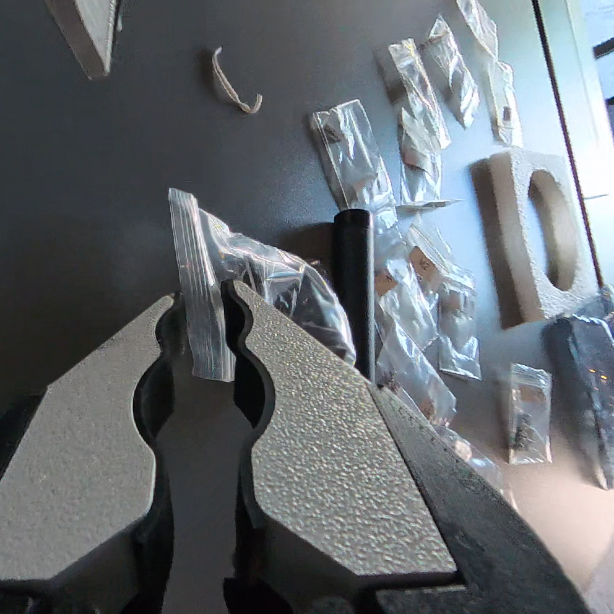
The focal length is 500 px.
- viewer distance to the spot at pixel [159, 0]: 17.9 cm.
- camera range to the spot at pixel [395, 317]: 25.5 cm.
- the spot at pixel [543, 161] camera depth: 41.6 cm.
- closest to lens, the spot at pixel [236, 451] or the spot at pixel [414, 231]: The spot at pixel [236, 451].
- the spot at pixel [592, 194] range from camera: 55.7 cm.
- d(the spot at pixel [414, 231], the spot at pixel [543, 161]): 18.9 cm.
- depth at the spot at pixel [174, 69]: 17.8 cm.
